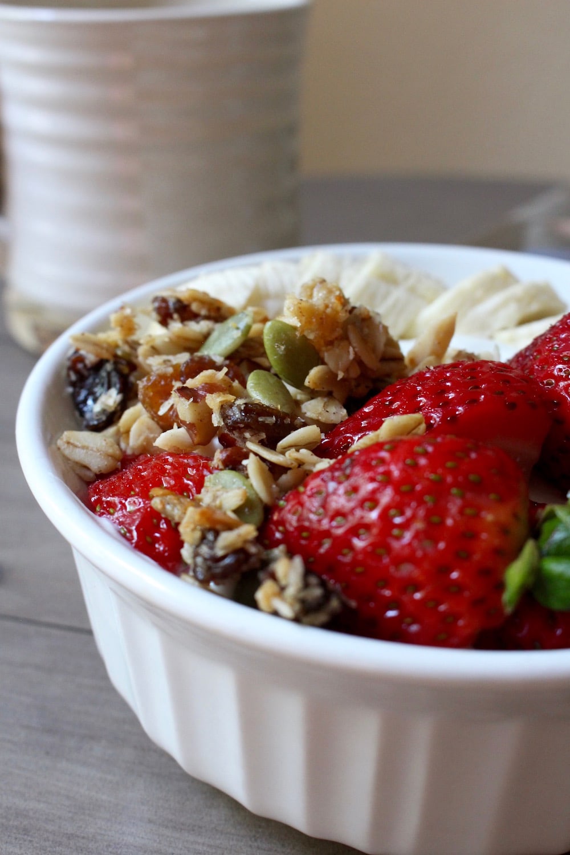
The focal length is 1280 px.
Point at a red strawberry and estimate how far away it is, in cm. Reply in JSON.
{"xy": [412, 536], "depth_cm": 17.5}
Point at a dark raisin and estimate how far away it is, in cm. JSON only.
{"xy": [255, 423], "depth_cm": 20.4}
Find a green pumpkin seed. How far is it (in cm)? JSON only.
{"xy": [289, 352], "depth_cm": 21.8}
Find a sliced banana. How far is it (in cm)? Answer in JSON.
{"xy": [465, 297], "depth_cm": 27.6}
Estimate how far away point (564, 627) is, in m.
0.178
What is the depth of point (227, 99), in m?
0.317
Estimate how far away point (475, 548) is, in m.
0.174
